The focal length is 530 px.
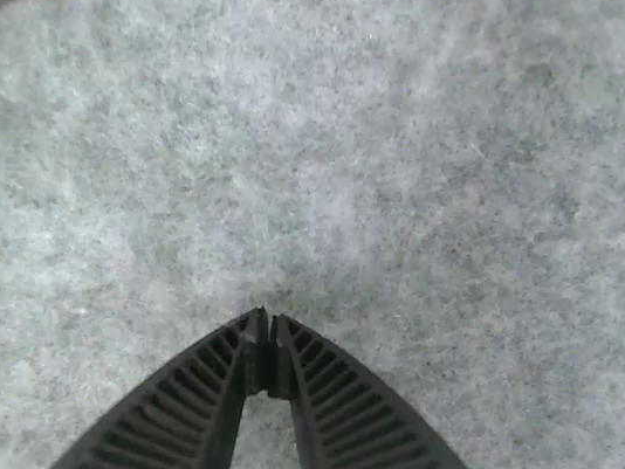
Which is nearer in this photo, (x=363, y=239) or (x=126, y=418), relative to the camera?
(x=126, y=418)

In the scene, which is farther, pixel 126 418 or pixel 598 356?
pixel 598 356

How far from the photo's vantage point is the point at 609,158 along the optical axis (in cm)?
13.2

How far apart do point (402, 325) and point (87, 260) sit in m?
0.076

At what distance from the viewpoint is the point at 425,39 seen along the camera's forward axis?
13.1 cm

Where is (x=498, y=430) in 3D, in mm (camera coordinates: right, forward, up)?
(45, 127, -47)

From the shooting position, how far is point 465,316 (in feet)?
0.418

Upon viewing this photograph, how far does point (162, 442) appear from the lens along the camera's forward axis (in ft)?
0.274

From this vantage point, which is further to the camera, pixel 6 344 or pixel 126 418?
pixel 6 344

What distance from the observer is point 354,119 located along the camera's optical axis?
13.0cm

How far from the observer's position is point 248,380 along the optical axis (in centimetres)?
10.9

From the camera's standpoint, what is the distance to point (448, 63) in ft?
0.430

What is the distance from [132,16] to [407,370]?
0.108m

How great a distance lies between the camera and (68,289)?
0.123m

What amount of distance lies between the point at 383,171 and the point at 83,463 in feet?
0.287

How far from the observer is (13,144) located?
12.5 centimetres

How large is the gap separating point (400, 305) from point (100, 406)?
7.5 cm

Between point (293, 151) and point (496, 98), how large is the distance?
0.052 metres

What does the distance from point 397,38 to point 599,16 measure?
51 mm

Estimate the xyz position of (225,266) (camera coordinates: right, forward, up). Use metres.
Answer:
(-0.021, 0.125, -0.008)

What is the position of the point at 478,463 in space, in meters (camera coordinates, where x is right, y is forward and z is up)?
(0.040, 0.126, -0.055)
